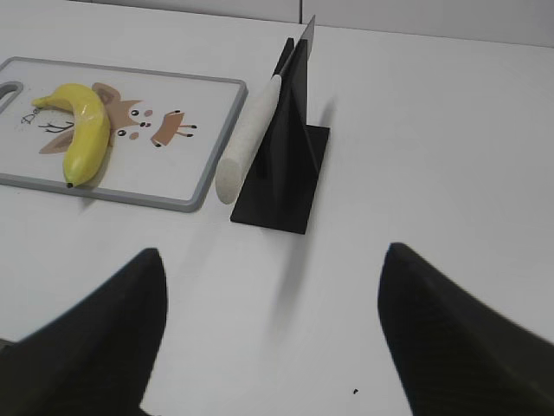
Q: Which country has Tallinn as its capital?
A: Estonia
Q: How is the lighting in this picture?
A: Bright and fairly even.
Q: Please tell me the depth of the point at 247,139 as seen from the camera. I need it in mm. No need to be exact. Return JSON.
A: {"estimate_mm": 295}
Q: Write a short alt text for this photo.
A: A yellow banana lies on a cutting board beside a black stand on a white table, with two dark gripper fingers in front.
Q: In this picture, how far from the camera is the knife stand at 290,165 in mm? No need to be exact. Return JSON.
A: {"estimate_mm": 433}
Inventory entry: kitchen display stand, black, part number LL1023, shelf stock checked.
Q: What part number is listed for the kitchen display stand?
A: The part number listed is LL1023.
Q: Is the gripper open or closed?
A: It is open.
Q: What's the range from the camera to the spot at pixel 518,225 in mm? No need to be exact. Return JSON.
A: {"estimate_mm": 414}
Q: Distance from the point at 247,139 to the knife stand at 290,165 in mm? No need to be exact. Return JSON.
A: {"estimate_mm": 143}
